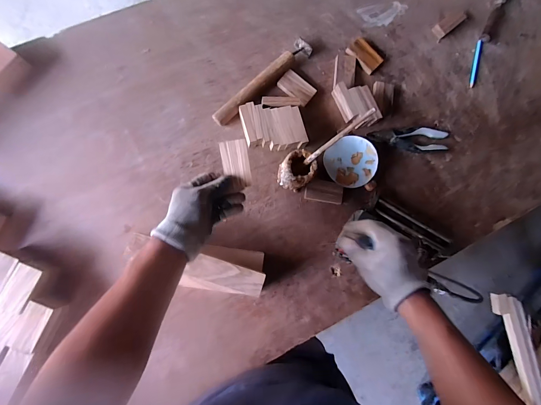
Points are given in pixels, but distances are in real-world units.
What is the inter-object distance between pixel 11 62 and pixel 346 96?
0.682m

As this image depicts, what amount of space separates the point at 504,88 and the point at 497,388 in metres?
0.707

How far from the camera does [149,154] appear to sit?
2.021 ft

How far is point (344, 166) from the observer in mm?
650

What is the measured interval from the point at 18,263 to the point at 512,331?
162.0 cm

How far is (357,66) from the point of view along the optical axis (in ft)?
2.267

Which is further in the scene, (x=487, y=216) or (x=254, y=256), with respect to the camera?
(x=487, y=216)

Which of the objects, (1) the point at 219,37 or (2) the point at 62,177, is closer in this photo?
(2) the point at 62,177

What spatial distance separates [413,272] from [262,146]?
0.387m

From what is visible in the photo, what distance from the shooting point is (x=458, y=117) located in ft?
2.333

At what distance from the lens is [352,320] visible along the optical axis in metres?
1.394

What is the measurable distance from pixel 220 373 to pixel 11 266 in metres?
0.428

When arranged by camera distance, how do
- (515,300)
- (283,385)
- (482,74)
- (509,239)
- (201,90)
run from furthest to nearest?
1. (509,239)
2. (515,300)
3. (482,74)
4. (201,90)
5. (283,385)

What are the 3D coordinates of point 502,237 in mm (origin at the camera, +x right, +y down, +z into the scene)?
(1240, 189, 1559)

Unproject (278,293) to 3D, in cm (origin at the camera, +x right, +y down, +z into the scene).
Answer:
(1.6, 19.3, 61.5)

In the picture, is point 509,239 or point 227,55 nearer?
point 227,55

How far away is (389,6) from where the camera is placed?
71.9 centimetres

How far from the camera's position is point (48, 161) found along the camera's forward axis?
1.936 feet

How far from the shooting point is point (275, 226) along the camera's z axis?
629 mm

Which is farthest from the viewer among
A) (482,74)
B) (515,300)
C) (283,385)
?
(515,300)

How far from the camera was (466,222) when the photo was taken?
68.4 centimetres

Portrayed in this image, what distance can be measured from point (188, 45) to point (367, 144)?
44.9cm

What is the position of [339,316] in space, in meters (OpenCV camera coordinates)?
(0.146, 0.243, 0.619)
